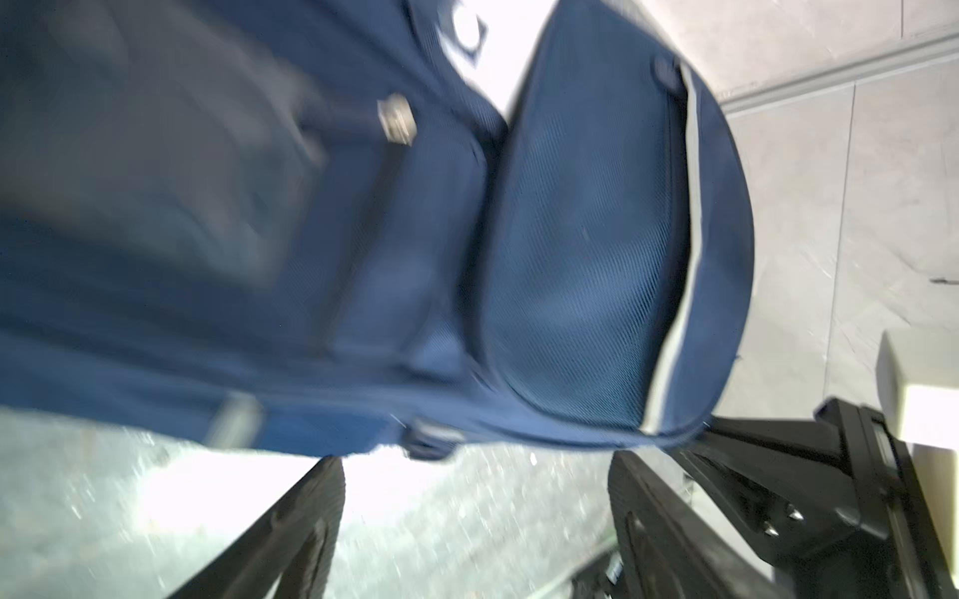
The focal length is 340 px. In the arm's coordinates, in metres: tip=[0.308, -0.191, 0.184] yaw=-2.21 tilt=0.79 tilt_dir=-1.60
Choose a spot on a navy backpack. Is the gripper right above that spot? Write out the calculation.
Navy backpack: pixel (211, 148)
Where the gripper would land: (317, 359)
Offset right in the picture ≈ -0.054 m
Offset up in the picture ≈ 0.102 m
Picture right, in the arm's axes = (cos(yaw), sin(yaw)) = (cos(-2.21), sin(-2.21)) = (-0.597, -0.803)
Picture up, in the arm's axes = (-sin(yaw), cos(yaw)) = (0.803, -0.597)
Move = offset right · picture right + offset up · picture up = -0.054 · (-0.597, -0.803) + 0.102 · (0.803, -0.597) = (0.114, -0.018) m
Goal = tip + move = (0.308, -0.191) + (0.114, -0.018) = (0.422, -0.209) m
Distance to move = √(0.114² + (-0.018)²) = 0.115 m
Lined up (within 0.02 m)? 0.115 ≥ 0.02, so no
